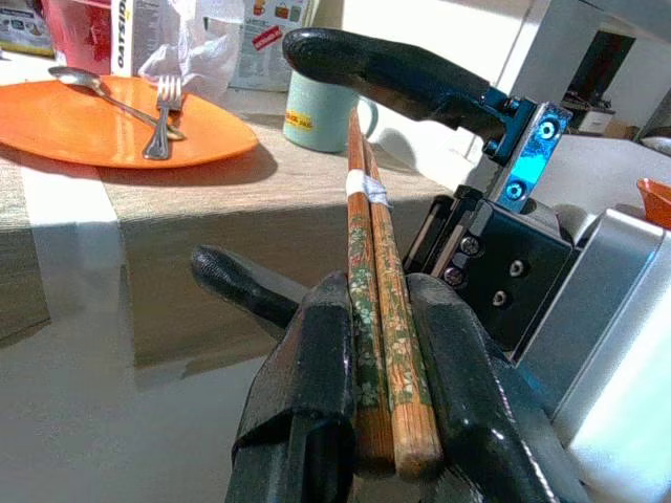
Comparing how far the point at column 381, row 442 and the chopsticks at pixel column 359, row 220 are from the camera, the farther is the chopsticks at pixel column 359, row 220.
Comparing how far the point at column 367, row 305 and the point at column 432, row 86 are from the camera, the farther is the point at column 432, row 86.
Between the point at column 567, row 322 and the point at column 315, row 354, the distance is five centimetres.
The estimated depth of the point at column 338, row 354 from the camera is six centimetres.
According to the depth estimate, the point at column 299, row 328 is seven centimetres from the camera.
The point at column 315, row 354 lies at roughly six centimetres from the camera.
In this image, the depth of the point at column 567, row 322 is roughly eight centimetres.
